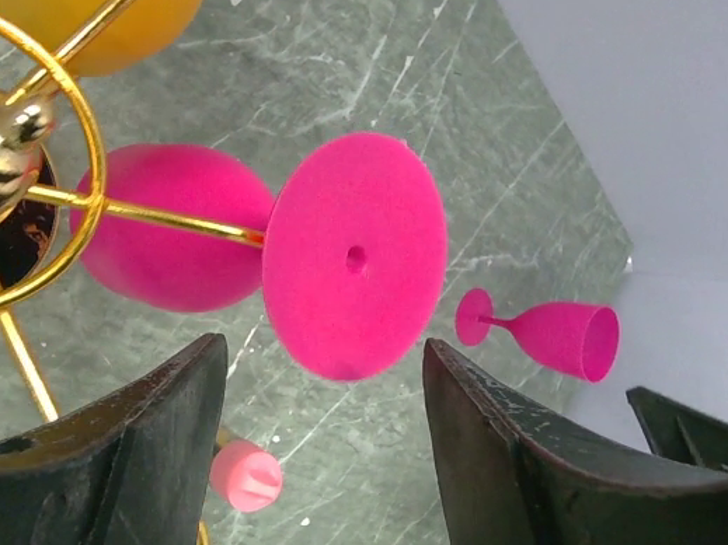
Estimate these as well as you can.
> If I'm looking through this camera, how far away is point (117, 171)?
approximately 0.23m
> What's the camera depth reading for point (692, 444)?
approximately 0.38m
> What depth does the camera see point (278, 63) at?
approximately 0.49m
> What is the Euclidean distance between point (550, 475) and point (220, 283)?
approximately 0.18m
> Could you figure out which of point (550, 475) and point (111, 275) is farther away?
point (111, 275)
> Report the depth value at point (220, 283).
approximately 0.22m
> How far from the camera would you say point (533, 428) is?
approximately 0.09m
> I'd like to know the distance between point (111, 275) and point (692, 444).
approximately 0.38m
